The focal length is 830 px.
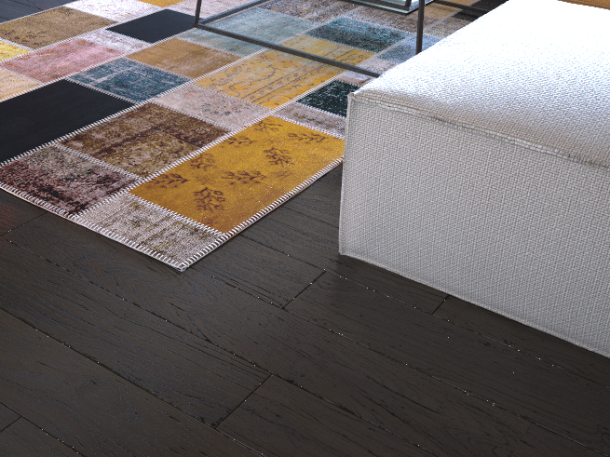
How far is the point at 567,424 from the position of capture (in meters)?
1.29

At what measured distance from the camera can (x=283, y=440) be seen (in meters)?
1.23

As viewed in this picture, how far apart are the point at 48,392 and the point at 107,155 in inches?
31.0

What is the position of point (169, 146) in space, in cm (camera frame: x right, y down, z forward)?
(-33, -20, 200)

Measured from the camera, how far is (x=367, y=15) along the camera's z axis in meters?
2.99

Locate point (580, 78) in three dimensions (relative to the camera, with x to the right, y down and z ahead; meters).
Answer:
(0.49, -0.27, 1.47)

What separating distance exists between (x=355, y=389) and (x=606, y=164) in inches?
20.8

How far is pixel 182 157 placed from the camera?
1957mm

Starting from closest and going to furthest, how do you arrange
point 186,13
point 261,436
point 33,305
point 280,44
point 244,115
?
point 261,436, point 33,305, point 244,115, point 280,44, point 186,13

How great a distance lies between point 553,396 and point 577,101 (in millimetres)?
494

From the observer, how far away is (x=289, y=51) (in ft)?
8.41

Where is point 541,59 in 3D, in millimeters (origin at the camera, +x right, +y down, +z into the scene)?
(447, -321, 1553)

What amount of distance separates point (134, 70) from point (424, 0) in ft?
2.83

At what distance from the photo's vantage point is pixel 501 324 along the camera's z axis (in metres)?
1.49

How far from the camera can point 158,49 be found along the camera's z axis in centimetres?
257

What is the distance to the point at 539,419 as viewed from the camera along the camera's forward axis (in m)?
1.29

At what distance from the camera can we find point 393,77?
1.53m

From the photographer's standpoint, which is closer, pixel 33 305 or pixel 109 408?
pixel 109 408

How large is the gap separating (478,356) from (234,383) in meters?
0.42

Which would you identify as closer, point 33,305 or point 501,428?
point 501,428

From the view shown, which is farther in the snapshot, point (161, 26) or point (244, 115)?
point (161, 26)

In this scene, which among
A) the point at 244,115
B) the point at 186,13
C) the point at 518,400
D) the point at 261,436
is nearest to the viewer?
the point at 261,436

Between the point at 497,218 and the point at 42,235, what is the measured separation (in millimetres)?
894
